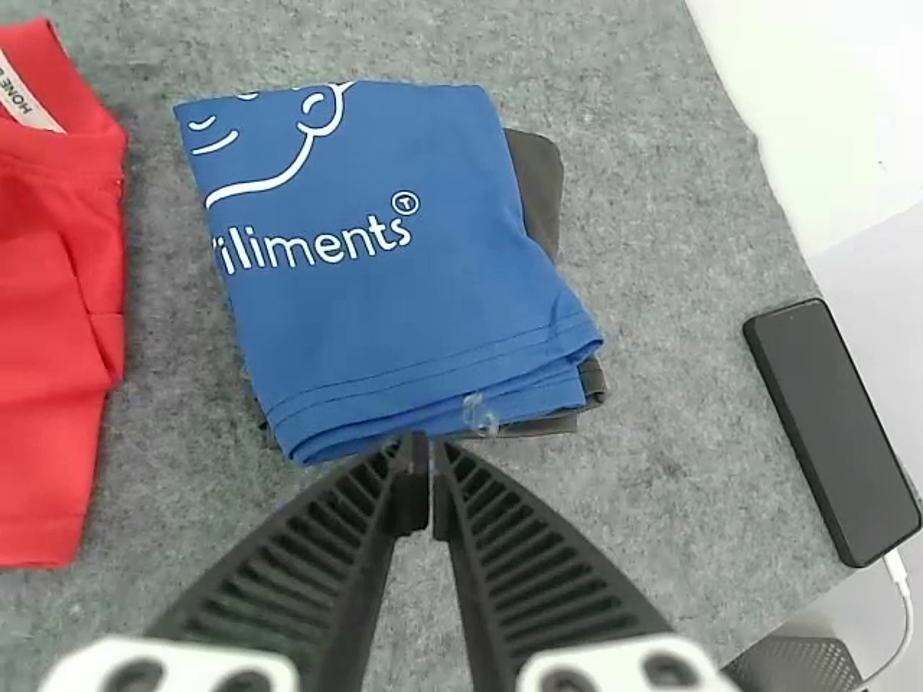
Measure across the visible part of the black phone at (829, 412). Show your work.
Physical span: about 16.5 cm
Endpoints: (784, 308), (889, 551)
Span in the image = sqrt((889 - 784)^2 + (551 - 308)^2) = 265 px
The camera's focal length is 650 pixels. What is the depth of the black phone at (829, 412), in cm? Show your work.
Depth = focal length * physical span / span in the image = 650 * 16.5 / 265 = 40.5 cm
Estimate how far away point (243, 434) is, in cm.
26.9
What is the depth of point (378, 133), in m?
0.303
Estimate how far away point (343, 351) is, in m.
0.254
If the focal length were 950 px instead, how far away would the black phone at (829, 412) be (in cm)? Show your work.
Depth = focal length * physical span / span in the image = 950 * 16.5 / 265 = 59.2 cm
